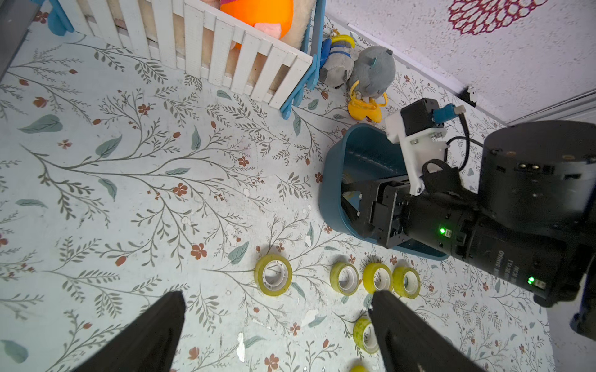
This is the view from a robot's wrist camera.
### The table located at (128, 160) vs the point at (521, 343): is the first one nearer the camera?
Yes

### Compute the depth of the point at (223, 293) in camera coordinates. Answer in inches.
10.2 in

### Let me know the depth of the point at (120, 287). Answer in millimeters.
223 mm

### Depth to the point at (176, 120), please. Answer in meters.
0.275 m

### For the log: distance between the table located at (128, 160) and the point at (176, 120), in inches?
2.9 in

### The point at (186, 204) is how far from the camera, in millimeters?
265 mm

